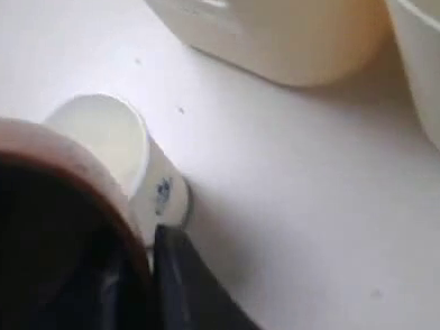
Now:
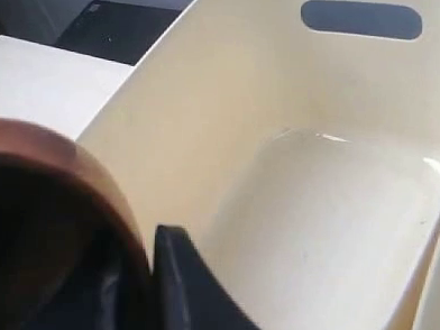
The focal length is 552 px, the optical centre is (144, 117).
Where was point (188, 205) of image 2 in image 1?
out of view
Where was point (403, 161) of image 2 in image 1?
out of view
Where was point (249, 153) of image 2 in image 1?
out of view
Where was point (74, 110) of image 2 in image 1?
out of view
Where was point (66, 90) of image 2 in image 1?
out of view
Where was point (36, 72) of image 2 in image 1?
out of view
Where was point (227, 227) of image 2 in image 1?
out of view
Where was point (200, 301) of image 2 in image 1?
on the gripper
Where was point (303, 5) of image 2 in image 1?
out of view
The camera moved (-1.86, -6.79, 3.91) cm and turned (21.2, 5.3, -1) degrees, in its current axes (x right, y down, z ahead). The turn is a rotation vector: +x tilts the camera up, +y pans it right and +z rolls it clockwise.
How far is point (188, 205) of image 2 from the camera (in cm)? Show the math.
In image 1: out of view, so can't triangulate
Depth ~ 39.4 cm
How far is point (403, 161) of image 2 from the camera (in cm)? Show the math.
In image 1: out of view, so can't triangulate
Depth ~ 39.1 cm
